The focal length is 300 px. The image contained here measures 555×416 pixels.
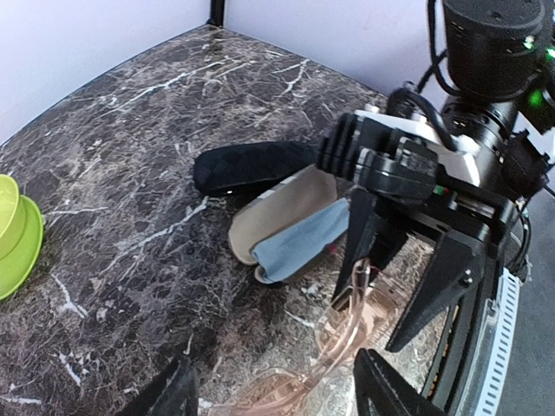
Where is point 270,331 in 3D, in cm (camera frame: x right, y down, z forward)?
(0.1, 12.1, 27.9)

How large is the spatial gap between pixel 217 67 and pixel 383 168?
532 mm

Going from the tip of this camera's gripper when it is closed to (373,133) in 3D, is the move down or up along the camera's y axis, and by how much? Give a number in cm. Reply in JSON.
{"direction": "up", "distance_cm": 8.1}

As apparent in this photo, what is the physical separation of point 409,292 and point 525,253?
27.1 centimetres

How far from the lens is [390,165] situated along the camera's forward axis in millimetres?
96

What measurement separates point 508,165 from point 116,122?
1.988 feet

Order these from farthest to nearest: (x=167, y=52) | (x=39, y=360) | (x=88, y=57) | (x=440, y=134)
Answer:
1. (x=167, y=52)
2. (x=88, y=57)
3. (x=39, y=360)
4. (x=440, y=134)

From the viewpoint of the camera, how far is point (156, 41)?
58.9 centimetres

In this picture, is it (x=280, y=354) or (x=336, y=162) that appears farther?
(x=280, y=354)

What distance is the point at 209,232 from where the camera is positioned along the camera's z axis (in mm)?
333

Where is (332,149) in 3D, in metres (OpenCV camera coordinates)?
(0.023, -0.022, 0.106)

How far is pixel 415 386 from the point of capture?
0.257 meters

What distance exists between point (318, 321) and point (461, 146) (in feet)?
0.771

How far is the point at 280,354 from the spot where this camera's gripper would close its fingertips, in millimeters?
196

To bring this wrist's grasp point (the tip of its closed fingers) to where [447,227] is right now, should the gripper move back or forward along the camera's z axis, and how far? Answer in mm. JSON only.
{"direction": "forward", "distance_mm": 44}

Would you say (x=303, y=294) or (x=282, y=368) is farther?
(x=303, y=294)

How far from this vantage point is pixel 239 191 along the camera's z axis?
356 mm

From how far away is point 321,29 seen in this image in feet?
1.992

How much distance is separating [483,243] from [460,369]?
25.6 cm

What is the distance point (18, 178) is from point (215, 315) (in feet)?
1.167

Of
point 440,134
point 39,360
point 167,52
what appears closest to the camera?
point 440,134

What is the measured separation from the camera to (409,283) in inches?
12.87

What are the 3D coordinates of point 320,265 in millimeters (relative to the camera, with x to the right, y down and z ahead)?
(56, 63, 328)

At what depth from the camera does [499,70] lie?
4.36 inches

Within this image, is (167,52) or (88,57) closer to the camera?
(88,57)

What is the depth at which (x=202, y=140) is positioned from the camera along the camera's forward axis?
412 mm

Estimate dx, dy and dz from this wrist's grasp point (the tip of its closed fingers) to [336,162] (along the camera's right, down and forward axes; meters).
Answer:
(0.022, -0.071, 0.013)
